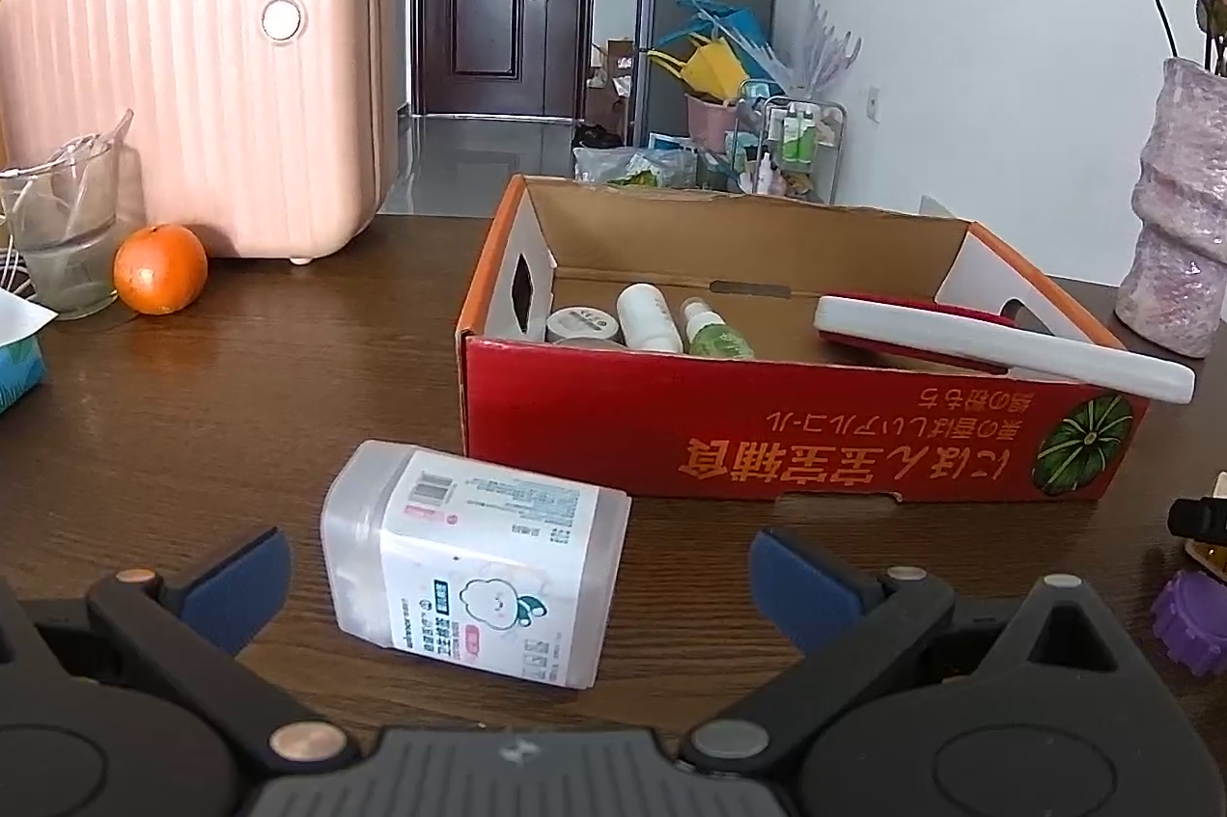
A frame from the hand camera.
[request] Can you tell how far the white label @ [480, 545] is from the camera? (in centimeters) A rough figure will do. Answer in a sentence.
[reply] Relative to the camera, the white label @ [480, 545] sits at a depth of 19 cm.
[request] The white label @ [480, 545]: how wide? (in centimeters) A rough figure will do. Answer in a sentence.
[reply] The breadth of the white label @ [480, 545] is about 5 cm.
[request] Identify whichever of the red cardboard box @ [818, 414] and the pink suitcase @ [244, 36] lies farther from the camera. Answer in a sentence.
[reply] Between the red cardboard box @ [818, 414] and the pink suitcase @ [244, 36], the object deeper in the scene is the pink suitcase.
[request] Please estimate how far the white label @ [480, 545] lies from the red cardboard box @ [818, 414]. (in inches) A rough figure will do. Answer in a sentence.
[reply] The distance of the white label @ [480, 545] from the red cardboard box @ [818, 414] is about 6 in.
